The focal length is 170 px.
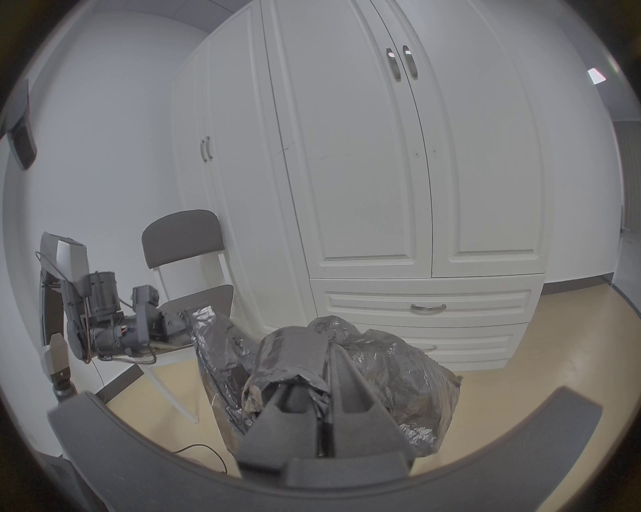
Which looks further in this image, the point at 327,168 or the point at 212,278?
the point at 212,278

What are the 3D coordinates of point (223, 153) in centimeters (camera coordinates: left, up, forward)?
(39.4, 41.9, 57.8)

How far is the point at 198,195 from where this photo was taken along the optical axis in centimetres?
72.5

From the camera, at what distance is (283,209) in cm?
55.8

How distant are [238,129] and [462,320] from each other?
1014 millimetres

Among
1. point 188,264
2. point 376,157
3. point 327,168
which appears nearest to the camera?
point 376,157

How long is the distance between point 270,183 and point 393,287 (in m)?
0.52

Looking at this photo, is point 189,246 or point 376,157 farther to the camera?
point 189,246

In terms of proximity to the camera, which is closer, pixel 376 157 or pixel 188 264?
pixel 376 157

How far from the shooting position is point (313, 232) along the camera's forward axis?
0.55 m

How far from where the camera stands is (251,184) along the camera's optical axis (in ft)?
1.89

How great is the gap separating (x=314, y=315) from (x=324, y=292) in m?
0.13

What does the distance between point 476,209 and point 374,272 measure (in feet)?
1.09

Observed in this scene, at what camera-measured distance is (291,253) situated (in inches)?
23.98

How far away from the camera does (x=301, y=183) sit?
50.1 centimetres

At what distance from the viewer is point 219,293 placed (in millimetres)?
644

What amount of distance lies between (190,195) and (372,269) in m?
0.95

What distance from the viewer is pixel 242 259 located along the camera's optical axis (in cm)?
73.4

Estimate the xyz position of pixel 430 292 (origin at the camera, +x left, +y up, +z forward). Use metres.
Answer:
(-0.324, -0.104, 0.455)

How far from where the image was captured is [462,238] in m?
0.38

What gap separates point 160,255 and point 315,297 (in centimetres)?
70.0

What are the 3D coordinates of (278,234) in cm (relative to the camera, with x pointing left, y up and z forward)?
(15.0, 8.0, 60.4)

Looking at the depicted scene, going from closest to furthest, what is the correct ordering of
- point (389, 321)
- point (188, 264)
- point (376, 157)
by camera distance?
point (376, 157)
point (389, 321)
point (188, 264)
